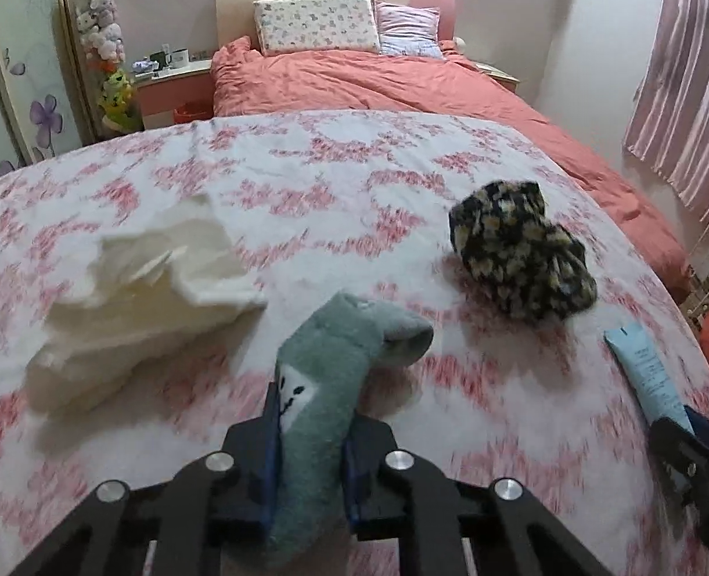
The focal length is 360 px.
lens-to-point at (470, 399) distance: 5 inches.
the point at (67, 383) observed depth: 4 inches.
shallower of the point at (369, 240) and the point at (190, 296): The point at (190, 296).
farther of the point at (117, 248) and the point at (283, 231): The point at (283, 231).
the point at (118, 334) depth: 4 inches.
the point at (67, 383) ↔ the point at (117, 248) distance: 2 inches.
